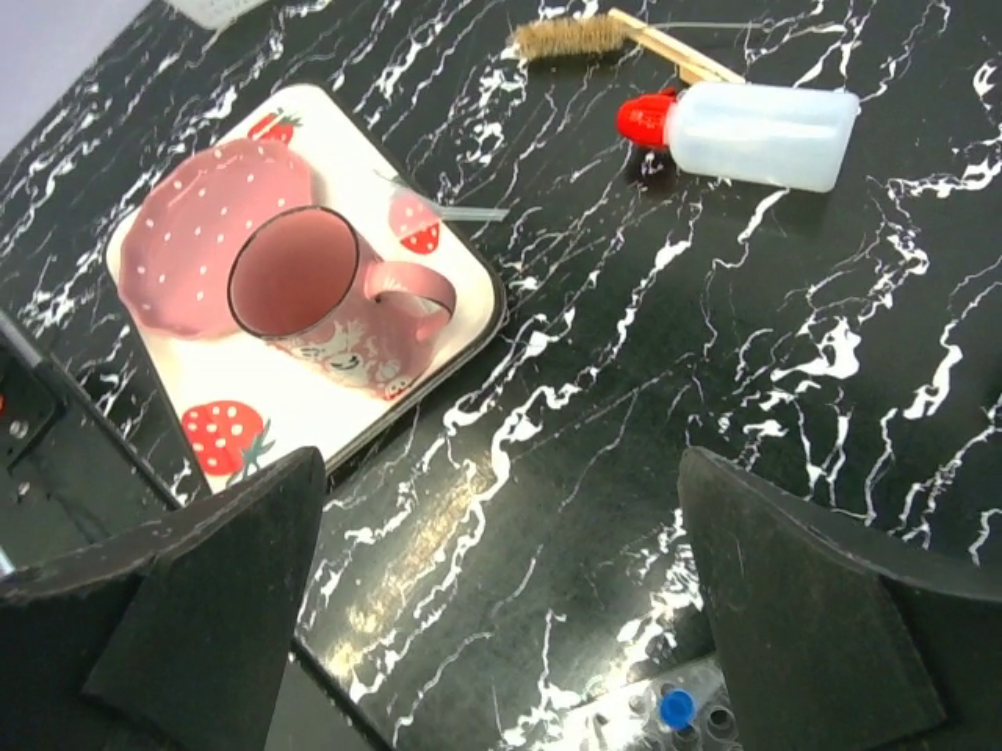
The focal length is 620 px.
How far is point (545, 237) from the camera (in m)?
0.46
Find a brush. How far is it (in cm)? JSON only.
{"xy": [558, 38], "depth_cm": 49.6}
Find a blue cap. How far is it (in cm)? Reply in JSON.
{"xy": [677, 711], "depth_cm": 25.4}
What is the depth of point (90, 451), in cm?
50.7
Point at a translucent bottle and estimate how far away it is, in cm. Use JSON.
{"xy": [739, 132], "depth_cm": 38.5}
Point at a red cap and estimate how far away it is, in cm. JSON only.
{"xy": [642, 118], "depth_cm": 41.8}
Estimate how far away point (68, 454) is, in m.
0.51
